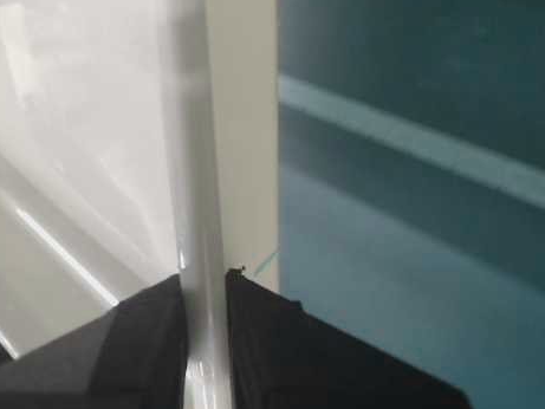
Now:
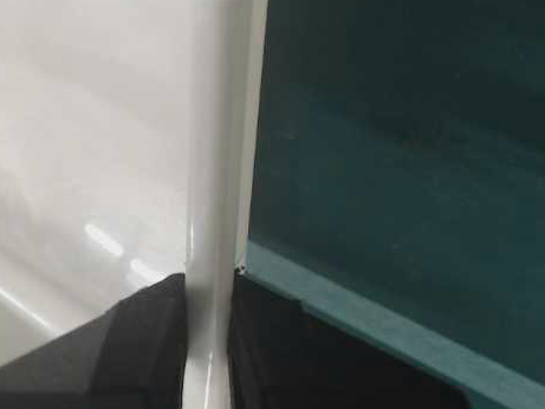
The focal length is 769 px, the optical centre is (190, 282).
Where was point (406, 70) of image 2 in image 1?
out of view
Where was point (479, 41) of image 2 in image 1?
out of view
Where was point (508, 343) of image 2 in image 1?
out of view
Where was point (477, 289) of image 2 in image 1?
out of view
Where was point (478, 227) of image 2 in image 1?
out of view
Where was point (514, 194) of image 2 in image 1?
out of view
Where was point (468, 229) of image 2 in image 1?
out of view
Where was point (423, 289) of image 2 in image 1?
out of view
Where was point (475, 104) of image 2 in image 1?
out of view
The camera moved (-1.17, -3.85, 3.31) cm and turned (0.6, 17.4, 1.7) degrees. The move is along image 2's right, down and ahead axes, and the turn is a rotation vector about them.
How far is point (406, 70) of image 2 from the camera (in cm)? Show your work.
Match in image 1: out of view, so can't triangulate
Depth ≈ 19.6 cm
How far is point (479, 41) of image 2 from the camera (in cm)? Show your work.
Match in image 1: out of view, so can't triangulate
Depth ≈ 18.2 cm
